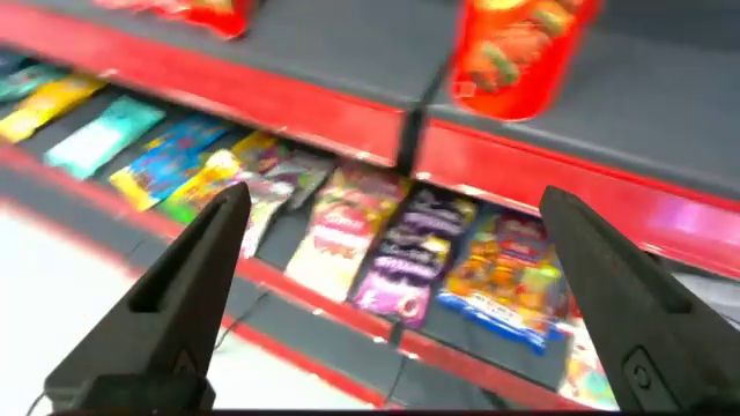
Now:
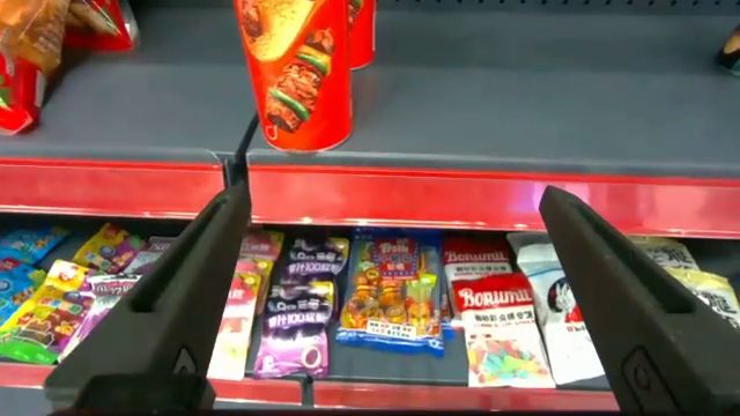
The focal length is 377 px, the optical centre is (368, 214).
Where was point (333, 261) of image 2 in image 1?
[455, 222]
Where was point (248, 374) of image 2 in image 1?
[348, 300]
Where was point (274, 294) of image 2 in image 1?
[390, 235]
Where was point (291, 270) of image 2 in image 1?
[411, 218]
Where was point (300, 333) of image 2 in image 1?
[404, 280]
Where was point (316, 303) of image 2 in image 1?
[427, 257]
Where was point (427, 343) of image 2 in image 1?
[528, 336]
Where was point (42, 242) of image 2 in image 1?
[212, 130]
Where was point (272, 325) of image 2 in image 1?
[380, 264]
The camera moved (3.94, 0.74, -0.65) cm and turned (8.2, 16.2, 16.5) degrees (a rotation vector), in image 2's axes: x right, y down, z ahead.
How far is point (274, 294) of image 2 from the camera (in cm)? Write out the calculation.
Same point in image 1: (390, 235)
Lens distortion: small
Without the rotation = (390, 235) rotated by (-8.2, -16.2, -16.5) degrees = (296, 299)
Disparity in x = 296 - 274 = 22 px
Pixels from centre = 296 - 368 = -72 px
Depth = (focal length * move right - pixels from centre * move ahead) / disparity = (377 * 3.94 - (-72) * (-0.65)) / 22 = (1485.38 - 46.8) / 22 = 1438.58 / 22 = 65.4 cm
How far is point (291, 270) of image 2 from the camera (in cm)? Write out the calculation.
Same point in image 1: (411, 218)
Lens distortion: small
Without the rotation = (411, 218) rotated by (-8.2, -16.2, -16.5) degrees = (312, 275)
Disparity in x = 312 - 291 = 21 px
Pixels from centre = 312 - 368 = -56 px
Depth = (focal length * move right - pixels from centre * move ahead) / disparity = (377 * 3.94 - (-56) * (-0.65)) / 21 = (1485.38 - 36.4) / 21 = 1448.98 / 21 = 69.0 cm
